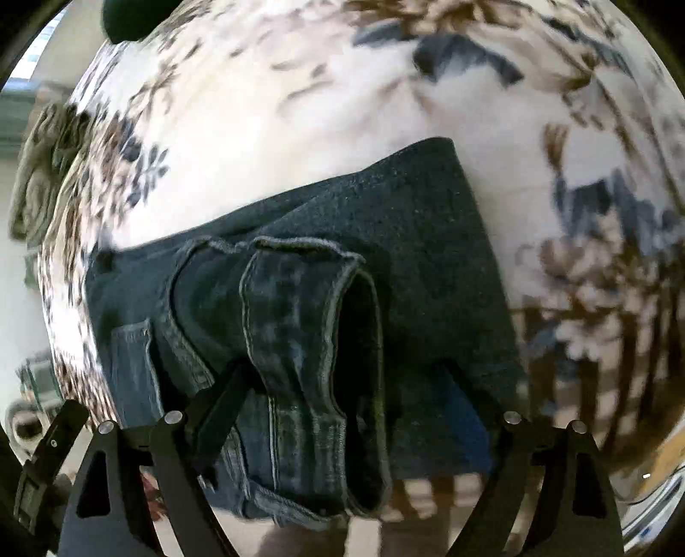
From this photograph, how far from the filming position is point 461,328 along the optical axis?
0.343 ft

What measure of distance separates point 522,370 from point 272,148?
196mm

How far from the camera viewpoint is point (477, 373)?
0.340 ft

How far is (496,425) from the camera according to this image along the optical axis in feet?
0.213

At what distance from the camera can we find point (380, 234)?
0.359 feet

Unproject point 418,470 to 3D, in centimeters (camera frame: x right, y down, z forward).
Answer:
(4.4, 10.3, 11.8)

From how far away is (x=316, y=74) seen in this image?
0.137 metres

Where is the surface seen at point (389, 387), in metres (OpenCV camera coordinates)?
(0.023, 0.047, 0.117)

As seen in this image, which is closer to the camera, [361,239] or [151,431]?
[151,431]

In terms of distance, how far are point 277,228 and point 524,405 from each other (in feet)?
0.526

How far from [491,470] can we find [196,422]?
9.4 cm

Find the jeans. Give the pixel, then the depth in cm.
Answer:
(385, 239), 10.9 cm

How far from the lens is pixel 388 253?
0.359ft

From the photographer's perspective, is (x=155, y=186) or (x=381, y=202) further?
(x=155, y=186)

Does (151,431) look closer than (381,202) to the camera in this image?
Yes

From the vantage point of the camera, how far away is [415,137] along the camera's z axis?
0.119m

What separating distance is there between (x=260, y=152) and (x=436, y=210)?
0.404 feet

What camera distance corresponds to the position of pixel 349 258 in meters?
0.103
